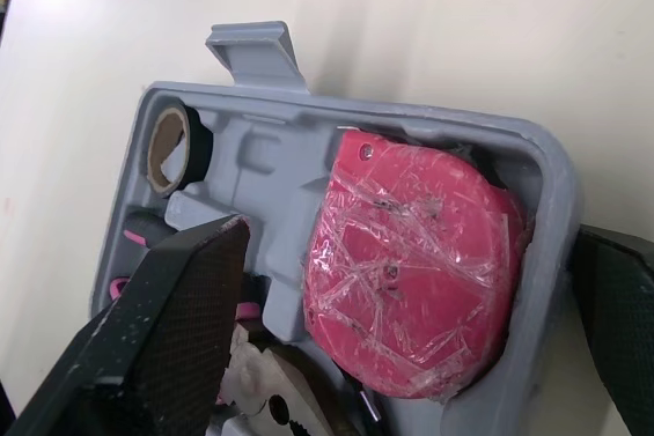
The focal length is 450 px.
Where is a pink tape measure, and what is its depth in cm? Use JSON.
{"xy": [406, 267], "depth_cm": 10.0}
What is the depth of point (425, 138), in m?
0.106
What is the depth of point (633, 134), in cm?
9.5
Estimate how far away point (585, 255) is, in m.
0.089
